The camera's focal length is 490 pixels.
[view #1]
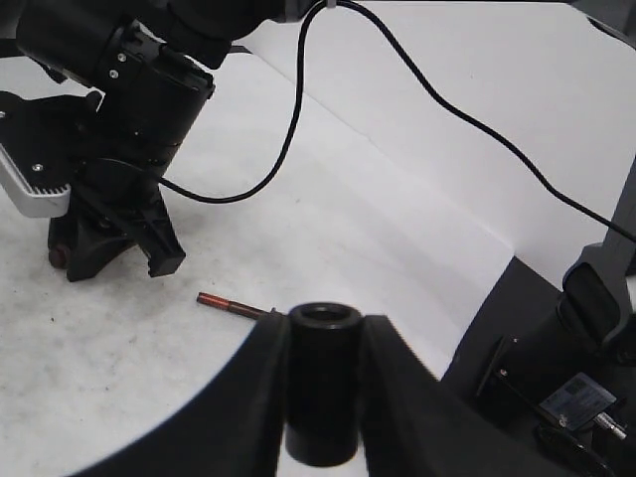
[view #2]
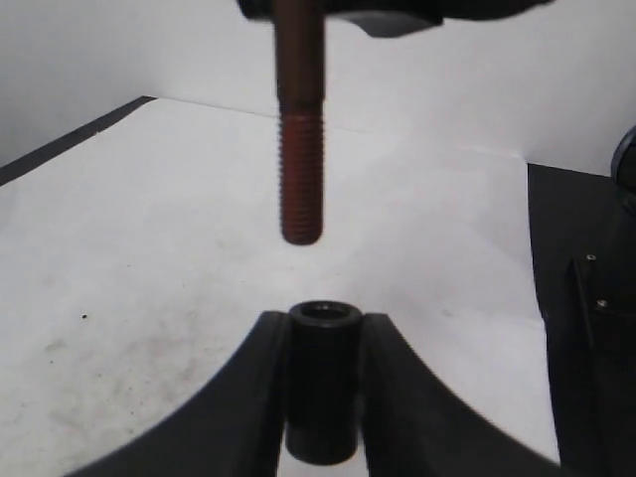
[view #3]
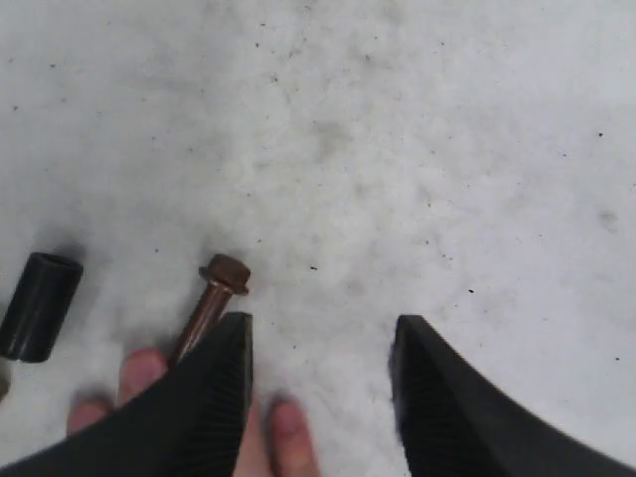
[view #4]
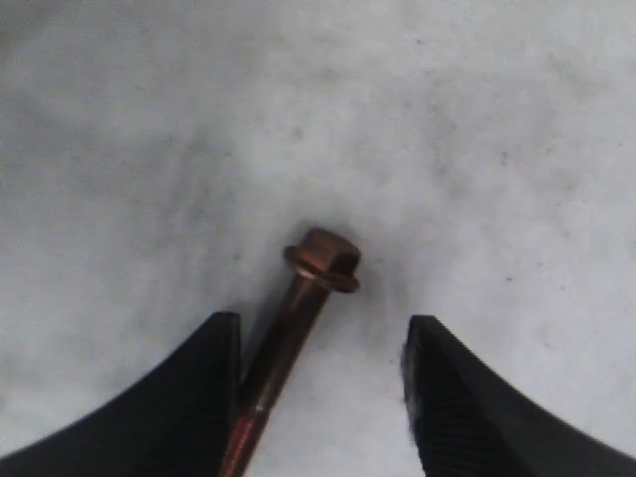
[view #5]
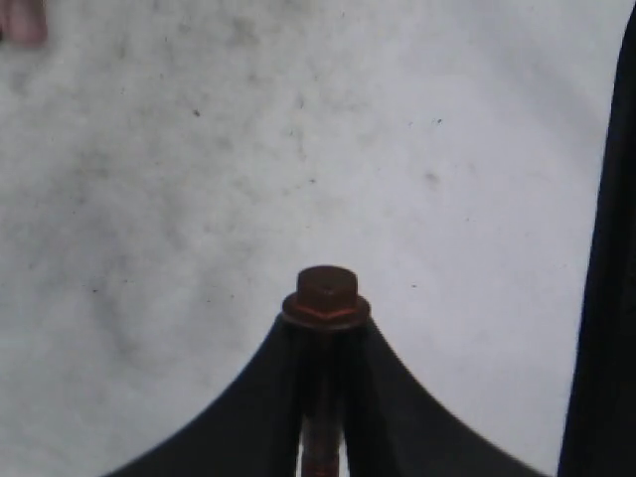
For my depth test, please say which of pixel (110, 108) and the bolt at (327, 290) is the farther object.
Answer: pixel (110, 108)
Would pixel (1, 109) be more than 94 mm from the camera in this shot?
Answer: Yes
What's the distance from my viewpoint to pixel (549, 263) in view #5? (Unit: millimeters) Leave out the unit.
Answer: 309
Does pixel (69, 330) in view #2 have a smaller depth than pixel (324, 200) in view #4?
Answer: No
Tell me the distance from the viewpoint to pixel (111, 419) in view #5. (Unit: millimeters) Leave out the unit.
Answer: 216
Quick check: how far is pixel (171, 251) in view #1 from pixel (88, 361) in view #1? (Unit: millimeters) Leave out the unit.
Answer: 90
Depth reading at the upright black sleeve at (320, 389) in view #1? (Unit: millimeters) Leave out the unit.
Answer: 106
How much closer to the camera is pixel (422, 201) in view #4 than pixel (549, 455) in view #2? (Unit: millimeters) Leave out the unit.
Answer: 181
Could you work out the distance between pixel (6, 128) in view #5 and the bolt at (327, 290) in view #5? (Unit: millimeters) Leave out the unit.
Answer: 201
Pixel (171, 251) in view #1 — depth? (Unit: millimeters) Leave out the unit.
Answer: 343
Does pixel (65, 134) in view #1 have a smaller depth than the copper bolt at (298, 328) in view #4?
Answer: No
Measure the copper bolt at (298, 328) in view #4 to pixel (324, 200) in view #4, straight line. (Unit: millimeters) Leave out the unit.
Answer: 34
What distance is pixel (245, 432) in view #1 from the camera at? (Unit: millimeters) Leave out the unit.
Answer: 68
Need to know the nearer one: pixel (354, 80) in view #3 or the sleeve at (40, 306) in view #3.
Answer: sleeve at (40, 306) in view #3
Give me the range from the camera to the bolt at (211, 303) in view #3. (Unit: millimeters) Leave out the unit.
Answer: 179
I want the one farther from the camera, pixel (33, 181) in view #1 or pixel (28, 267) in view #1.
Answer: pixel (28, 267) in view #1
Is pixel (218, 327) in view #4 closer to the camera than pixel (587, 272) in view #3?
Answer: Yes
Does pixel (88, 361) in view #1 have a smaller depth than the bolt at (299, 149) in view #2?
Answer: No
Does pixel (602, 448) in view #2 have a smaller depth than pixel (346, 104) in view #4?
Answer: No
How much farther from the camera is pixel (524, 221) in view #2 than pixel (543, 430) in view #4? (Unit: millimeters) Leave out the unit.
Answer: 473
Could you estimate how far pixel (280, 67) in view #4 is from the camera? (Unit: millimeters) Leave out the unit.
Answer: 122
